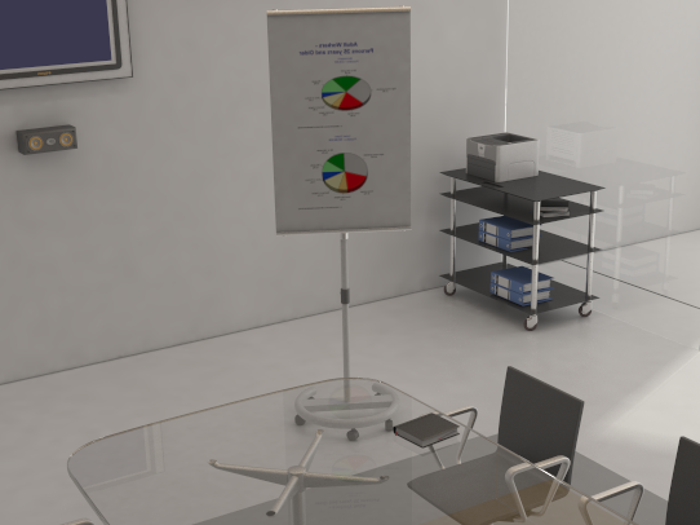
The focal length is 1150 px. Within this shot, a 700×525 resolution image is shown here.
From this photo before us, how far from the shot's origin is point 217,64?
266 inches

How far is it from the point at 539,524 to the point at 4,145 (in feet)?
12.9

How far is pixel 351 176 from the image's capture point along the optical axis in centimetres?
553

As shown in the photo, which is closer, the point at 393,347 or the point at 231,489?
the point at 231,489

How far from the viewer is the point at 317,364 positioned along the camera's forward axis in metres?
6.72

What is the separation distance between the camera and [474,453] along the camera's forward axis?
156 inches

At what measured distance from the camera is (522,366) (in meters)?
6.62

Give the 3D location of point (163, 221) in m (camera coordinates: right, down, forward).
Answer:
(-1.11, -0.24, 6.82)

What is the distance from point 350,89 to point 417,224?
8.23ft

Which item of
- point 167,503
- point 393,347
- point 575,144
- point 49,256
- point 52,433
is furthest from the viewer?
point 575,144

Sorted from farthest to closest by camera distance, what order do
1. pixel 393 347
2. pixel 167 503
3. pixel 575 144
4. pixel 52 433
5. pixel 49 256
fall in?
pixel 575 144 → pixel 393 347 → pixel 49 256 → pixel 52 433 → pixel 167 503

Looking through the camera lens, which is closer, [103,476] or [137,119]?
[103,476]

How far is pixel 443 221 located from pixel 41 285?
2.82 m

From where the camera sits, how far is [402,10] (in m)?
5.32

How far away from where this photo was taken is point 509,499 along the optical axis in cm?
364

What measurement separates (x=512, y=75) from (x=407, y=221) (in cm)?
260

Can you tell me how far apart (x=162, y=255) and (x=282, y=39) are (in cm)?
200

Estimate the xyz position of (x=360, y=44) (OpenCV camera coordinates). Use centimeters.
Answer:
(5, -101, 536)

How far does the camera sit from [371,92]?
5.42 m

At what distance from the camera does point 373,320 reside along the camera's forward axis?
7.43 metres

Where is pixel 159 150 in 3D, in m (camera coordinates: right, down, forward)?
(-1.11, -0.65, 6.69)

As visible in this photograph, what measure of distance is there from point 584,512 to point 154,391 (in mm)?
3362

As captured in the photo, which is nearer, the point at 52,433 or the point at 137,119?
the point at 52,433
